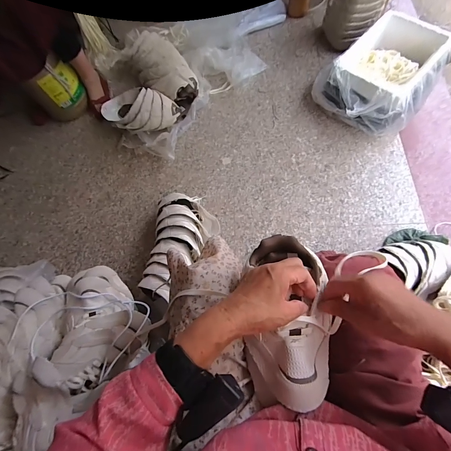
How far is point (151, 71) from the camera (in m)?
0.941
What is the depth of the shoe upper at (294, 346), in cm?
37.2
